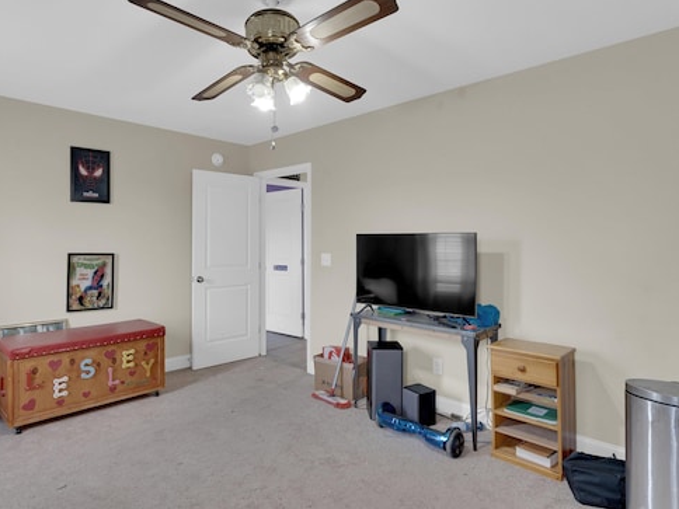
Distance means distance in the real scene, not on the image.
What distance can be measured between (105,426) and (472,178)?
3.24 m

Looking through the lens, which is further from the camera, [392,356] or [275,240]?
[275,240]

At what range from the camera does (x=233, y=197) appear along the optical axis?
15.2 feet

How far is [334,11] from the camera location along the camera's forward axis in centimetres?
151

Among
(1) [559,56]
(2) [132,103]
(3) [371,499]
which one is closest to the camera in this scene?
(3) [371,499]

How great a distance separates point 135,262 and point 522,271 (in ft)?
11.1

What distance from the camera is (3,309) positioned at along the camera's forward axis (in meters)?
3.17

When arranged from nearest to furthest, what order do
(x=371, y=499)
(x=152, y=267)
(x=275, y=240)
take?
1. (x=371, y=499)
2. (x=152, y=267)
3. (x=275, y=240)

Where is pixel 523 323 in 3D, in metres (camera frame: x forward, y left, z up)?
(3.02, -1.24, -0.47)

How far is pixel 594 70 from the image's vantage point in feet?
8.93

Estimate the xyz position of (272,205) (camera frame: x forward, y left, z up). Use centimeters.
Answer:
(624, 102, 74)

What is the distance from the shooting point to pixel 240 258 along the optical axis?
4714 mm

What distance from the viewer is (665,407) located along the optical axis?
6.64 feet

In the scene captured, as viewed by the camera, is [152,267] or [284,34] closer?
[284,34]

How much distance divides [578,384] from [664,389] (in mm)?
707

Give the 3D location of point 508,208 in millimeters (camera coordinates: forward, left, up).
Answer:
(3073, -1165, 326)

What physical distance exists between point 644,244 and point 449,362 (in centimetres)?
149

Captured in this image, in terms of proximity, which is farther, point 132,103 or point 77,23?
point 132,103

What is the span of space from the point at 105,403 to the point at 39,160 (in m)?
2.10

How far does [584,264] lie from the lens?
9.12 feet

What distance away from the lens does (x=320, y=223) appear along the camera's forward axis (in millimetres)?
4222

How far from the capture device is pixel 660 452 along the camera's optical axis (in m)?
2.03

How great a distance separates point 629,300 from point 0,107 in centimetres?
464
